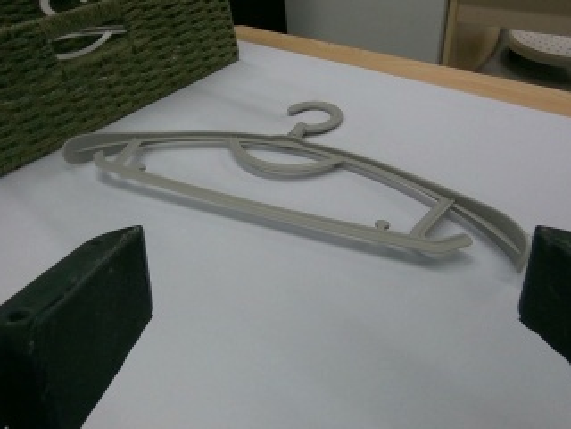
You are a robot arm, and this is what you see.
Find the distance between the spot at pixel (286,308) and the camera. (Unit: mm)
249 mm.

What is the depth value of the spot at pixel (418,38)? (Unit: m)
1.431 m.

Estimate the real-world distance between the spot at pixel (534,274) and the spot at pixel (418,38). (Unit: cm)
156.7 cm.

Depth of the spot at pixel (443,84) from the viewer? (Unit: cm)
45.6 cm.

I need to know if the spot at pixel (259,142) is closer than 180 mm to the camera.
No.

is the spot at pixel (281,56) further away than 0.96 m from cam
No.

